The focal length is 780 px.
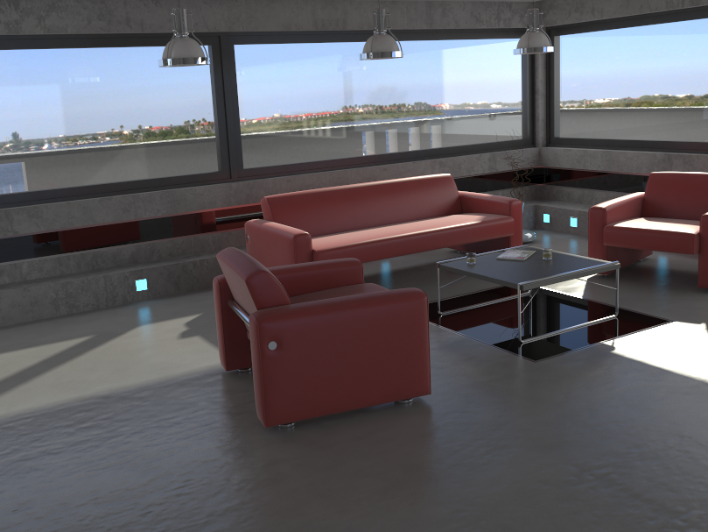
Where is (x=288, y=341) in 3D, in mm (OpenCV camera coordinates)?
(-356, 406, 4203)

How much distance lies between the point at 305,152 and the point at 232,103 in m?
1.01

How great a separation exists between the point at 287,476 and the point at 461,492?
0.84 meters

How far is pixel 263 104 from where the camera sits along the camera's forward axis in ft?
26.4

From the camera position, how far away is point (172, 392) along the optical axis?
4.96m

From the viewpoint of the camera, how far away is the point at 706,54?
806 cm

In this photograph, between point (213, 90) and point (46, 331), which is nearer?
point (46, 331)

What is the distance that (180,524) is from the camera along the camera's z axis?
3.43 meters

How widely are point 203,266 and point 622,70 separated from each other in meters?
5.29

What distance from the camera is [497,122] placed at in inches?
384

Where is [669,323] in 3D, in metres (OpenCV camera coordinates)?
(2.33, 0.43, 5.83)

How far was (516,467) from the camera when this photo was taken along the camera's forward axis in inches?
150

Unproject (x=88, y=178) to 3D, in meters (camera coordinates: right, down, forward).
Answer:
(-2.51, -0.83, 7.24)

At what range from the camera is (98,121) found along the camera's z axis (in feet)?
23.6

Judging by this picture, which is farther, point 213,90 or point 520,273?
point 213,90

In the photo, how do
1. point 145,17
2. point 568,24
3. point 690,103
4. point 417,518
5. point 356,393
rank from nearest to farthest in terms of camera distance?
1. point 417,518
2. point 356,393
3. point 145,17
4. point 690,103
5. point 568,24

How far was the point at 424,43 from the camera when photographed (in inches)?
354

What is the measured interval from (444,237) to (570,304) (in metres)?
1.36

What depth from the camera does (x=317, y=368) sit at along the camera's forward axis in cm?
429

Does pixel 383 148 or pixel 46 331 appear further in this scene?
pixel 383 148

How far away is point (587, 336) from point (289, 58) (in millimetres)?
4355

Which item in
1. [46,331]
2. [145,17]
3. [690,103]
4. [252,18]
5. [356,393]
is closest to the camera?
[356,393]

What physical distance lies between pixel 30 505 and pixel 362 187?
4859 millimetres
